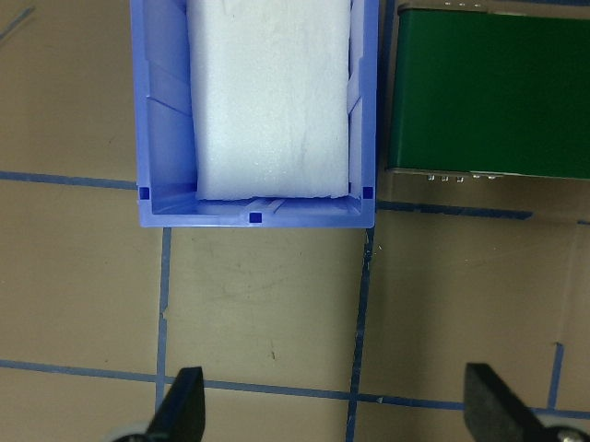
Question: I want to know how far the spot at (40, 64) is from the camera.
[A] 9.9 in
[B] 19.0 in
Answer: B

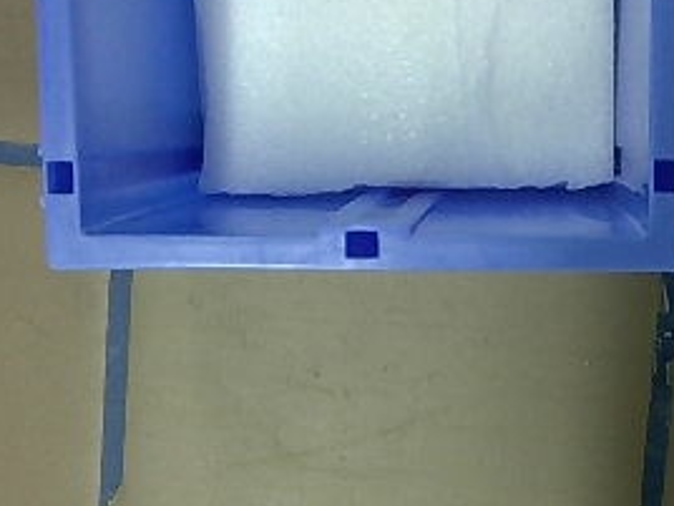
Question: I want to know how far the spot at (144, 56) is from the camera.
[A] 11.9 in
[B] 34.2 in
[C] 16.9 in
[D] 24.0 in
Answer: C

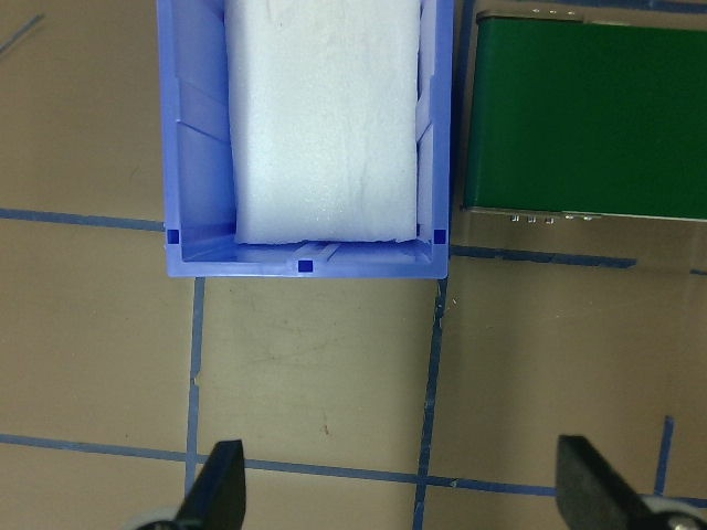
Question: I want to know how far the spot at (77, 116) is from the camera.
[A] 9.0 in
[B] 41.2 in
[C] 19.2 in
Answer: C

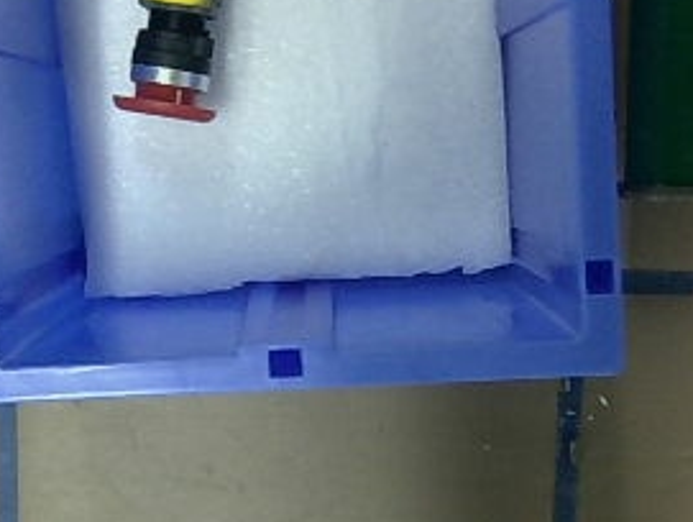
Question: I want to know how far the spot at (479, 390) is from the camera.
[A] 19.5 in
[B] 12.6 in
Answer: A

